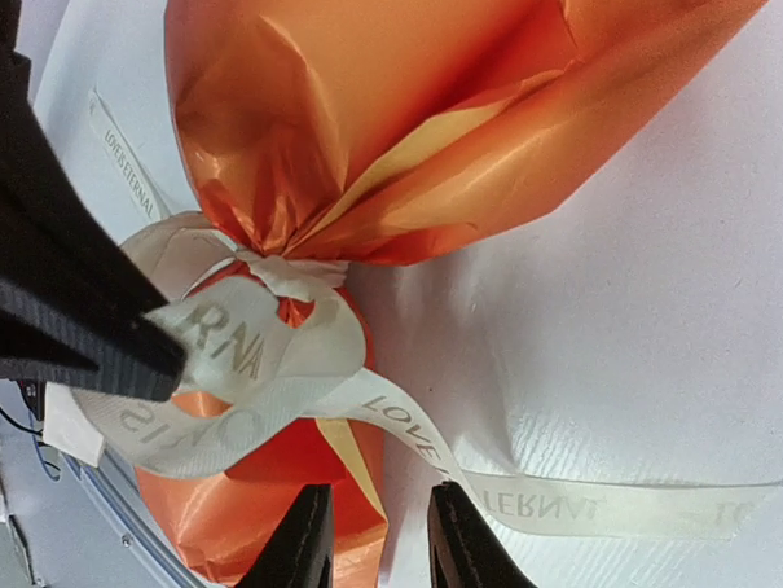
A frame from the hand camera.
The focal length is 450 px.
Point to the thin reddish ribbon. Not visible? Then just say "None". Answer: None
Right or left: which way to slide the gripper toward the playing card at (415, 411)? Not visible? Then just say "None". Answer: None
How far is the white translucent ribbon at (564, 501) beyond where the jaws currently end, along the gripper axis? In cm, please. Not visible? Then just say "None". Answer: Around 3.2cm.
